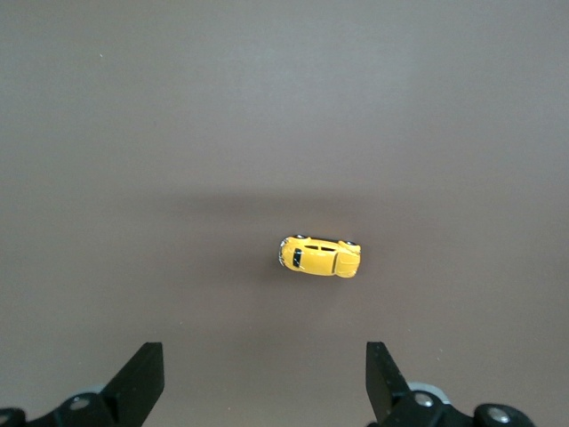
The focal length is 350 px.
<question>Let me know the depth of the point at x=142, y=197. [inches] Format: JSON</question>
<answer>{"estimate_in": 18}</answer>
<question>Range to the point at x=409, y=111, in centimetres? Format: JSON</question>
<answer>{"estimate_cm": 43}</answer>
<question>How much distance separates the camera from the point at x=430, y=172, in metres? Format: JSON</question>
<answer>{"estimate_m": 0.45}</answer>
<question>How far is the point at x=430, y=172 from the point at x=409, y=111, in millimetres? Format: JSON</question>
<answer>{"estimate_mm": 84}</answer>
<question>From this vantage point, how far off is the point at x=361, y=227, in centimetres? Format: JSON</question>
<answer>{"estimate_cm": 47}</answer>
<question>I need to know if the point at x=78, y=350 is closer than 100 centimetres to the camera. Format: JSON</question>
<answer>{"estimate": true}</answer>
